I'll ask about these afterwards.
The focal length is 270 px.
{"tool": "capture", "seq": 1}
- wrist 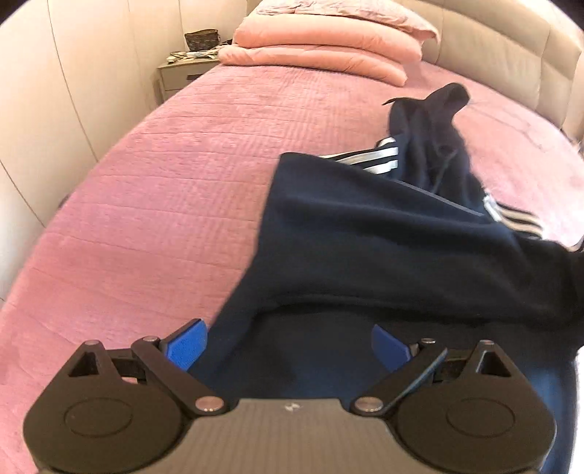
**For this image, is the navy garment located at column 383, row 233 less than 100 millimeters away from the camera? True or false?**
false

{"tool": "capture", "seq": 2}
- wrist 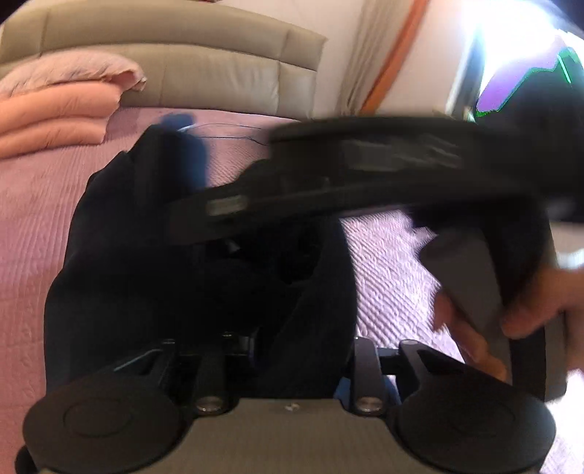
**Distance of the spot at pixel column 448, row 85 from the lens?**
about 1276 millimeters

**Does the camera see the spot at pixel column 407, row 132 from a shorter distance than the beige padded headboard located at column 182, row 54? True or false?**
true

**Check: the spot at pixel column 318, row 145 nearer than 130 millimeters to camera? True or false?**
true

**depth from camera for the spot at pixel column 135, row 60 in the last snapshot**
about 849 millimeters

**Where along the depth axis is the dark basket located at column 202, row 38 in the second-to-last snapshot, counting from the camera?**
about 1159 millimeters

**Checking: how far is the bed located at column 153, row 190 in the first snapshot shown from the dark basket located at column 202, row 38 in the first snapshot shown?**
about 1472 millimeters

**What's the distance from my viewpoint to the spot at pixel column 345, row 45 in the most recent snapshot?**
about 1516 millimeters

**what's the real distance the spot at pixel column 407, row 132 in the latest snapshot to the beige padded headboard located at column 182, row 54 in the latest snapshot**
about 1420 millimeters

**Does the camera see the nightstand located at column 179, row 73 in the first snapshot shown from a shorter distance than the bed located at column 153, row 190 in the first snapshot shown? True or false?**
false

